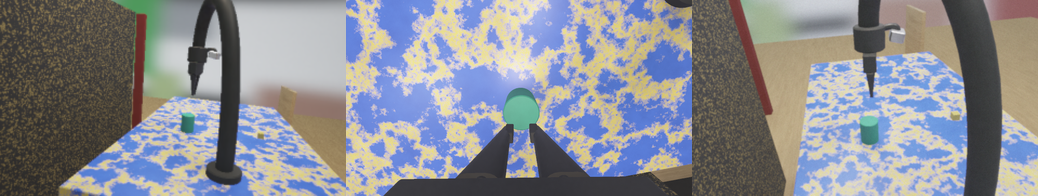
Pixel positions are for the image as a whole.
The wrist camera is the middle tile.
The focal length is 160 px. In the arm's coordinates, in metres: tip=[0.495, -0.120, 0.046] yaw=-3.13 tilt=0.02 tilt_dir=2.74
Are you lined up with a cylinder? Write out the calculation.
Cylinder: at (521, 109)
Going straight down, the gripper lands at: (520, 105)
Gap right in the picture ≈ 0.001 m
Gap up in the picture ≈ -0.006 m
Picture right, in the arm's axes = (cos(yaw), sin(yaw)) = (cos(-3.13), sin(-3.13)) = (-1.000, -0.012)
Picture up, in the arm's axes = (-sin(yaw), cos(yaw)) = (0.012, -1.000)
Move = gap right × picture right + gap up × picture up = 0.001 × (-1.000, -0.012) + (-0.006) × (0.012, -1.000) = (-0.001, 0.006) m
Target = tip + move = (0.495, -0.120) + (-0.001, 0.006) = (0.494, -0.114) m
Length of the move = √((-0.001)² + 0.006²) = 0.006 m
Lined up (within 0.02 m)? 0.006 < 0.02, so yes
